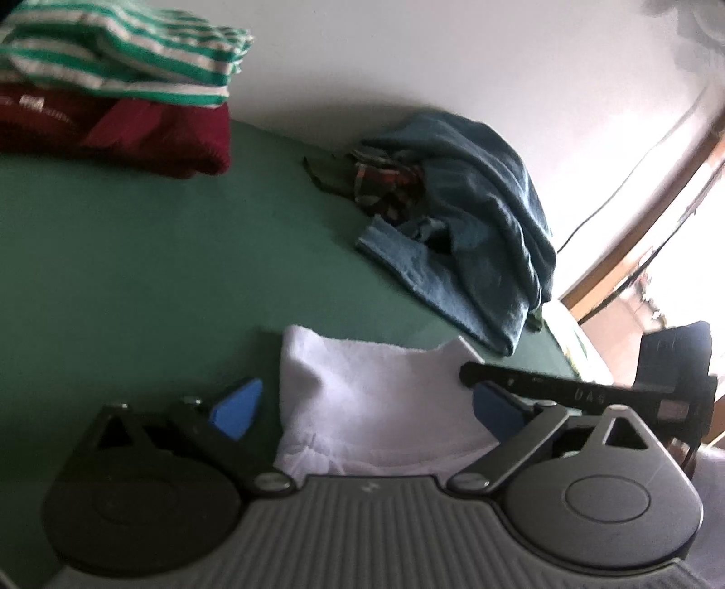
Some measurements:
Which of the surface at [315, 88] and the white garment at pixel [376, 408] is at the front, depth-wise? the white garment at pixel [376, 408]
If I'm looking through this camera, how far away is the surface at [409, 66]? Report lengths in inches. around 15.4 inches
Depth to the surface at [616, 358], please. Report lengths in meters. around 2.006 meters
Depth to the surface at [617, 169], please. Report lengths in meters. around 0.727 meters
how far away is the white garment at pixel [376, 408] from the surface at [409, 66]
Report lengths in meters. around 0.450 meters
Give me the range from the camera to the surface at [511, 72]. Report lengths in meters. around 0.434 meters
